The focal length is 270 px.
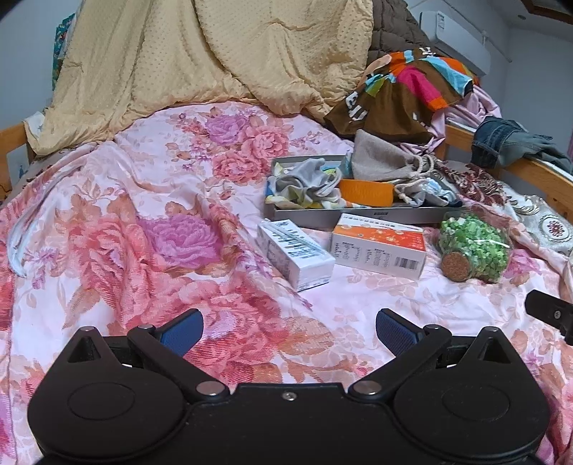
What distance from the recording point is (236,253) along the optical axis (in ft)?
0.962

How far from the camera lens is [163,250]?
32.0 cm

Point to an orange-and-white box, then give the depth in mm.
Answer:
(380, 245), 329 mm

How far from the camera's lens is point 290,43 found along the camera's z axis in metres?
0.843

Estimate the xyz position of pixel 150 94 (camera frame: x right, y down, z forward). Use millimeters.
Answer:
(-415, -453, 621)

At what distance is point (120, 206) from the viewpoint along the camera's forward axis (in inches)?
11.70

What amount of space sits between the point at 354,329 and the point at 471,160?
21.47 inches

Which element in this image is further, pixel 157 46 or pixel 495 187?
pixel 157 46

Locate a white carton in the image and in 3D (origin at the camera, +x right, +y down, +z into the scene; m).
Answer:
(295, 252), at (0.007, 0.007, 0.318)

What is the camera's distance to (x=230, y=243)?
30.9cm

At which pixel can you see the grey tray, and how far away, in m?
(310, 219), 0.409 m

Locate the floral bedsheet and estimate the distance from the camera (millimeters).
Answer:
(143, 229), 298 millimeters

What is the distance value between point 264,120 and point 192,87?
0.804 ft

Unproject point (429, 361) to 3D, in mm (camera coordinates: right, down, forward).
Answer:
(42, 35, 68)

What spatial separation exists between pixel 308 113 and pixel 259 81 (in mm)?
192

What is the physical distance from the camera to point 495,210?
16.04 inches

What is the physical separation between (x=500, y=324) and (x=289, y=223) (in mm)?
330

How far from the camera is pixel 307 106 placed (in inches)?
29.45

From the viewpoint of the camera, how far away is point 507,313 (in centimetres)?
26.4

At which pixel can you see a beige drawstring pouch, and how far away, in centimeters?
(383, 163), 43.0 centimeters

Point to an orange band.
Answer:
(365, 193)

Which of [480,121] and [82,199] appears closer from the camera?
[82,199]

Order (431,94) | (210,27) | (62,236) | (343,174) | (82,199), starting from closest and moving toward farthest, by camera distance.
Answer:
(62,236)
(82,199)
(343,174)
(431,94)
(210,27)
